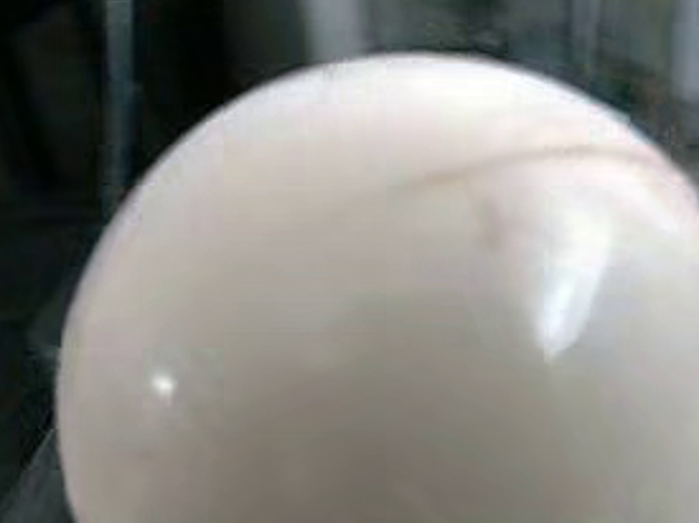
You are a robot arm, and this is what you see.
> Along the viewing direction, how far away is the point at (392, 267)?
6.1cm.
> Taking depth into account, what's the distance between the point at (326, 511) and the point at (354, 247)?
1.6cm.
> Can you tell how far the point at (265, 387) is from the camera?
6.0cm.
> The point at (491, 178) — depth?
6.4cm.
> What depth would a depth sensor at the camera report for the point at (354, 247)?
6.2cm.
